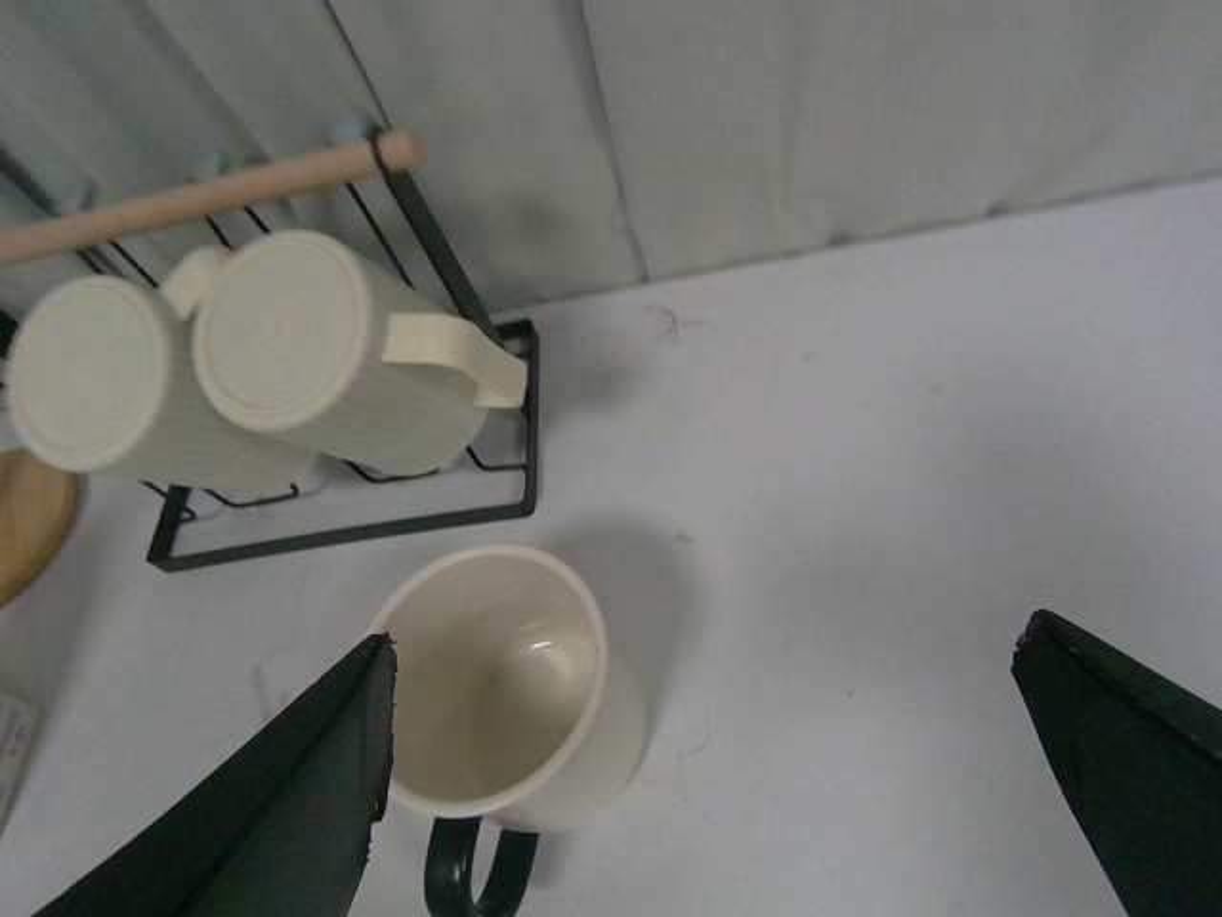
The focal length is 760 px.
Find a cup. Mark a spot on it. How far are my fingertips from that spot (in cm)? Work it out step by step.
Where the fingertips would meet: pixel (671, 638), depth ~ 10.0 cm
Cup: pixel (520, 707), depth ~ 33.8 cm
Ahead = object depth - fingertip depth = 33.8 - 10.0 = 23.8 cm
Right of the fingertips ~ -4.9 cm
Down from the fingertips ~ 8.4 cm
Straight-line distance = sqrt(ahead**2 + right**2 + down**2) = sqrt(23.8**2 + (-4.9)**2 + 8.4**2) = 25.7 cm
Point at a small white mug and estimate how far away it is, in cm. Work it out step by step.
Location: (107, 400)
Opposite edges: (152, 479), (179, 273)
Size in the image = sqrt((179 - 152)**2 + (479 - 273)**2) = 208 px
Real size ~ 8.1 cm
Distance from the camera = focal length * real size / size in the image = 760 * 8.1 / 208 = 29.6 cm
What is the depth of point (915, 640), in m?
0.32
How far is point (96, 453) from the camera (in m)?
0.28
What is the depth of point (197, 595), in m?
0.42
